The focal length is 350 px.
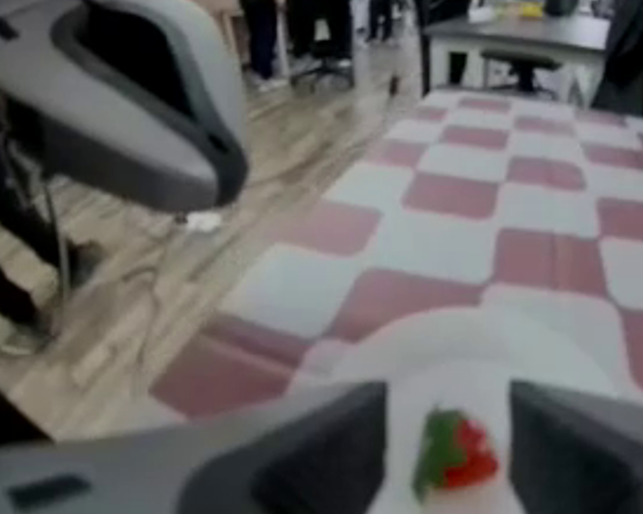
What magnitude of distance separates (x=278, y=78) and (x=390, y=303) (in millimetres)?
3778

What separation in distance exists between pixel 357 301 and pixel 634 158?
1.175 feet

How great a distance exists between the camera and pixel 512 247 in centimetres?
23.3

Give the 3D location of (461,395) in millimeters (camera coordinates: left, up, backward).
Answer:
(-66, -72, -163)

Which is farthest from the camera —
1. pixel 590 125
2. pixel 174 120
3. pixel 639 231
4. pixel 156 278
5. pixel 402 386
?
pixel 156 278

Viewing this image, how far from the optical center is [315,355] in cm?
20.8

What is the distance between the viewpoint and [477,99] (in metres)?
0.46

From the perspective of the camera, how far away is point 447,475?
0.429 ft

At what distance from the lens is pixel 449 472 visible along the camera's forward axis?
0.13 metres

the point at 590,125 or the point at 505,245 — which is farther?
the point at 590,125

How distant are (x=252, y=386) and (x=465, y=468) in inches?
4.75

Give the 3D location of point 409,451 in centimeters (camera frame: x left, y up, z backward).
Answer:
(-3.6, -9.2, -15.3)

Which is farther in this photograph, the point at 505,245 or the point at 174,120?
the point at 505,245

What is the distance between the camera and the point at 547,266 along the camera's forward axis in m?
0.21

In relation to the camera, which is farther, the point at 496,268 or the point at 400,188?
the point at 400,188

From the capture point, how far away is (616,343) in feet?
0.52

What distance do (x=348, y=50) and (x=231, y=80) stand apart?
318.3 centimetres

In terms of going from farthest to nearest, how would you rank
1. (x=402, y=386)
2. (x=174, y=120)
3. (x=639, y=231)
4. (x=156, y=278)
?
(x=156, y=278) → (x=639, y=231) → (x=402, y=386) → (x=174, y=120)

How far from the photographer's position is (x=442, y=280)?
0.744 feet

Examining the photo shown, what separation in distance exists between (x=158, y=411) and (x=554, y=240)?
0.29 metres

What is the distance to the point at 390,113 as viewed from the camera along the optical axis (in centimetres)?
244.9

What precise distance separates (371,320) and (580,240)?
0.572 ft

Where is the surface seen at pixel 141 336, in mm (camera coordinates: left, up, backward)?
(654, -289, -1300)
